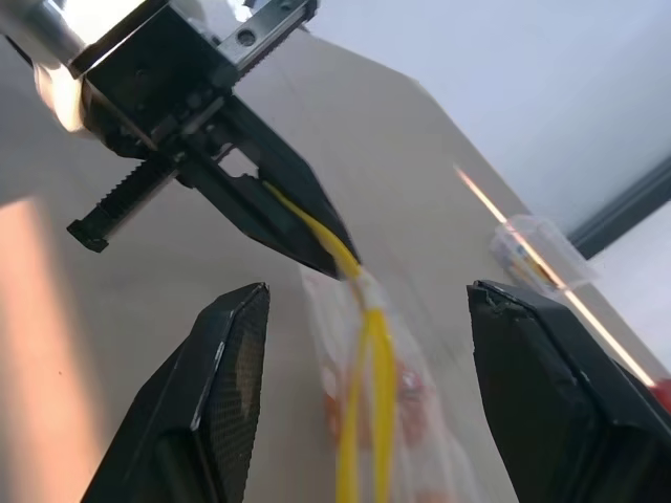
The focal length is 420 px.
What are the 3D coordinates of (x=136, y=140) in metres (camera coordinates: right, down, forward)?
(-0.072, -0.042, 0.154)

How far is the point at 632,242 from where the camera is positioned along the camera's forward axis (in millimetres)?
809

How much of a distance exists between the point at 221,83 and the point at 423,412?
0.218 m

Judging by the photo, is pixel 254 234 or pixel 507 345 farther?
pixel 254 234

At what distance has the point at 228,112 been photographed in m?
0.150

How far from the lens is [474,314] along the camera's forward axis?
0.094m

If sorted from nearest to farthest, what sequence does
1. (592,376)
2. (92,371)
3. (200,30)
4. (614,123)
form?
(592,376), (200,30), (92,371), (614,123)

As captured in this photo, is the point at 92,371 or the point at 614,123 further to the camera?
the point at 614,123

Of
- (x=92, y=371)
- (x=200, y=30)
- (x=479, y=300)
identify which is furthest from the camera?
(x=92, y=371)

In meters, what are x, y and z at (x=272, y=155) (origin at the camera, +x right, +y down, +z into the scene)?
(-0.021, -0.036, 0.155)

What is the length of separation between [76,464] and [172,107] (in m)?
0.135

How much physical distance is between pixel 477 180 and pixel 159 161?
60.8cm

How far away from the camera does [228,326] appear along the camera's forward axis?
0.073 metres

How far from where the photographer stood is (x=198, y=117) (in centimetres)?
14.5

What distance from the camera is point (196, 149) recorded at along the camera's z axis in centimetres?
15.0

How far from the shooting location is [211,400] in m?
0.061

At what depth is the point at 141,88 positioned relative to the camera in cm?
13.2

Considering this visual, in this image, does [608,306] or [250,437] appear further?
[608,306]

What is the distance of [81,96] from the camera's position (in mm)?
136

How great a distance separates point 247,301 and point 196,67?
93mm

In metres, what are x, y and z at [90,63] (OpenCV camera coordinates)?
(-0.073, -0.057, 0.124)

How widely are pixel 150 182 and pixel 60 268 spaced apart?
8.3 centimetres
